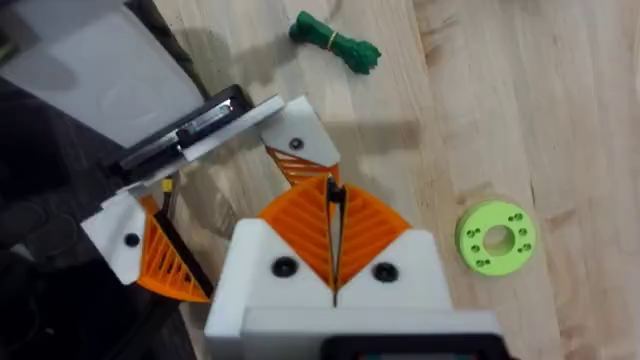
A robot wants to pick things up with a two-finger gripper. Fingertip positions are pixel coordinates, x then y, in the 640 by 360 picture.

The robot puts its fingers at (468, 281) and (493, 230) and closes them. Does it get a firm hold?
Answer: Yes

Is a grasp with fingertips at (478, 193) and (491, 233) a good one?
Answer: Yes

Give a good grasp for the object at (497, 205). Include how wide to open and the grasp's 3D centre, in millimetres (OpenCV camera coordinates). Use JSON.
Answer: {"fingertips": [[463, 272], [490, 236]], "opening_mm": 53, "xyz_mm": [183, 96, 438]}

